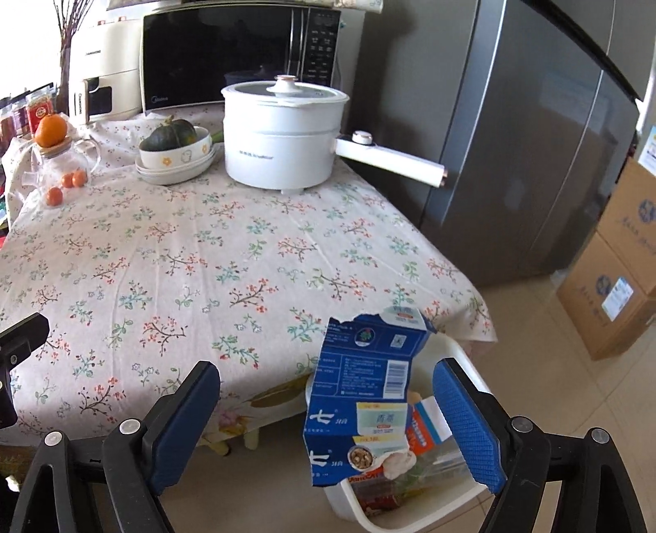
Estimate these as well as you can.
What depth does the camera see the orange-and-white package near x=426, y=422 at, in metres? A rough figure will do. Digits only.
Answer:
0.34
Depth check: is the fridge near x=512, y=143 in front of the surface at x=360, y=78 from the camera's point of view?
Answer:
yes
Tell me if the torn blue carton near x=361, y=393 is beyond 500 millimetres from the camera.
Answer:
no
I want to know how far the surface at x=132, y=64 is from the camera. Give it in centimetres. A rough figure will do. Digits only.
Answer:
46
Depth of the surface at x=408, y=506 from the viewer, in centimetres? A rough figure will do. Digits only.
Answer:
31
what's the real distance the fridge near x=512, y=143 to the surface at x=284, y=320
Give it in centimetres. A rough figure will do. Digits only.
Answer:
57
